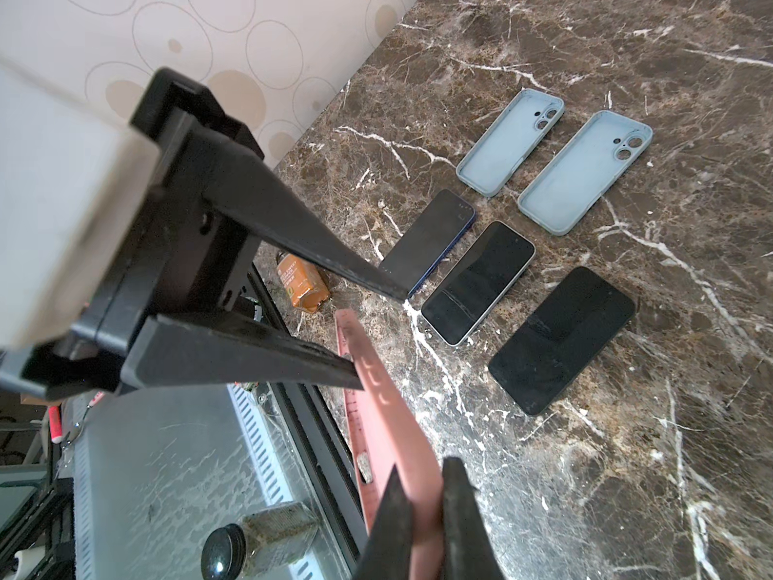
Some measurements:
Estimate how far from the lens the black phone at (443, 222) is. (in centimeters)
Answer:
44.4 centimeters
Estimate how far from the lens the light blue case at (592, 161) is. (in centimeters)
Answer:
38.8 centimeters
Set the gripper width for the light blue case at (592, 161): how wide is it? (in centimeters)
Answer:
7.6 centimeters
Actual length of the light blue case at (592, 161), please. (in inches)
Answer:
6.1 inches
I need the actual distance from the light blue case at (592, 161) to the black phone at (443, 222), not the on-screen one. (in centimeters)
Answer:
19.2 centimeters
